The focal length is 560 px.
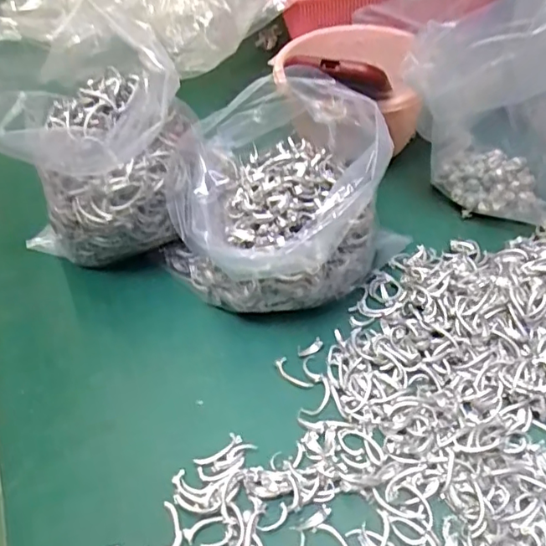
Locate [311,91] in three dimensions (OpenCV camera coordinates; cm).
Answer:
(2.6, -12.3, 37.8)

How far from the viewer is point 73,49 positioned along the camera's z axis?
582mm

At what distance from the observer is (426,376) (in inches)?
14.47

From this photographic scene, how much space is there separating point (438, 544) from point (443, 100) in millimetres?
278

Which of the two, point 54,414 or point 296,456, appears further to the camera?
point 54,414

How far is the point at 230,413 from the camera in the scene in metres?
0.365

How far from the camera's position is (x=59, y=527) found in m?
0.317

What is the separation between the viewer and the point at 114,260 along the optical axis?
442 millimetres

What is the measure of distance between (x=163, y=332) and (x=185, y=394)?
2.17 inches

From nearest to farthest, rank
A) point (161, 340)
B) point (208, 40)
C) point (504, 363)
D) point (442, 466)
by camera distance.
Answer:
point (442, 466) → point (504, 363) → point (161, 340) → point (208, 40)

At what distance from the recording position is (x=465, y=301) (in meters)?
0.386

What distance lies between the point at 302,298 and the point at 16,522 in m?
0.220

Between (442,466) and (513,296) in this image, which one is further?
(513,296)

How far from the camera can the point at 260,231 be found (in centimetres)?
35.9

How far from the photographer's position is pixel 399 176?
0.497m

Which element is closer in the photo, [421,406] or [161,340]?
[421,406]

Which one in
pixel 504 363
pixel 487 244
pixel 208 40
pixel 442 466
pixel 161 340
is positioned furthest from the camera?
pixel 208 40

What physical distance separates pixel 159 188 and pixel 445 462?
0.844 ft

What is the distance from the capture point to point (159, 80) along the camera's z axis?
1.081 feet

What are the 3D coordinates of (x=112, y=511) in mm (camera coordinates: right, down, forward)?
(-93, 138, 324)

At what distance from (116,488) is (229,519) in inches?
2.85

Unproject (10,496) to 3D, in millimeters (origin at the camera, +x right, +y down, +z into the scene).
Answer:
(-158, 135, 336)

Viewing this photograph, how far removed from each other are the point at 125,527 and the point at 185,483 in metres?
0.040
